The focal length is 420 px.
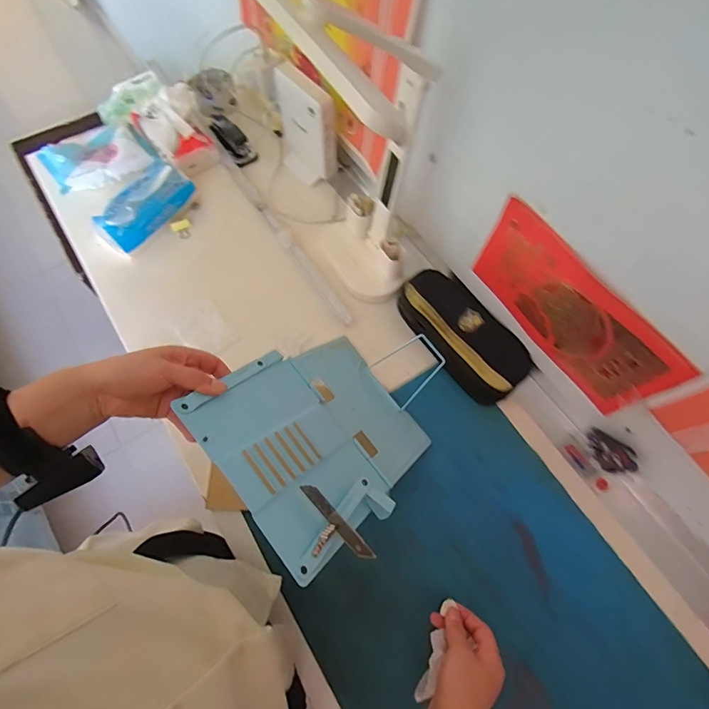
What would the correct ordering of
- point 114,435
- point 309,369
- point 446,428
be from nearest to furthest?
1. point 309,369
2. point 446,428
3. point 114,435

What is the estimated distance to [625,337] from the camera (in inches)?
18.36

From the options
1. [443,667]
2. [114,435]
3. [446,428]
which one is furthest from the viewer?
[114,435]

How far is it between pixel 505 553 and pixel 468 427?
0.176 m

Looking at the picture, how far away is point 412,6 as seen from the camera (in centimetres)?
46.3

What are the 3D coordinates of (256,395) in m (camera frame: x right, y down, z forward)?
(-0.108, 0.045, 0.455)

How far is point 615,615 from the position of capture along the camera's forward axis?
0.512 meters

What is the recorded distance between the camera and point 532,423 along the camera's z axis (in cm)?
62.8

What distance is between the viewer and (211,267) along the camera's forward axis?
68.2cm

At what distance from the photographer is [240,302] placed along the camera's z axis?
65.6 cm

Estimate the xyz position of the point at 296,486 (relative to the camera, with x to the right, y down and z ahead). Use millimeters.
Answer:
(-58, 130, 410)

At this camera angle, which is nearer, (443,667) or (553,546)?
(443,667)

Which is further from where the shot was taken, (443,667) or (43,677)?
(443,667)

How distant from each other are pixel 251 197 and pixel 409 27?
0.360 m

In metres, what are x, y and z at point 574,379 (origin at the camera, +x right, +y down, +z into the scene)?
(0.296, 0.034, 0.565)

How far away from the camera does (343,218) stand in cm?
71.7

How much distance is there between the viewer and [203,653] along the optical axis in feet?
0.817

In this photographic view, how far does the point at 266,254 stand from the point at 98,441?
0.902m

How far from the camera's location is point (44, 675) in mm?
179

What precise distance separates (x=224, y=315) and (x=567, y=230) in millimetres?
548

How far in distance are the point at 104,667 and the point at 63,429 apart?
0.237 meters

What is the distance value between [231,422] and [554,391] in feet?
1.553

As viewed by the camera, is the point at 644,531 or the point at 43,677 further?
the point at 644,531
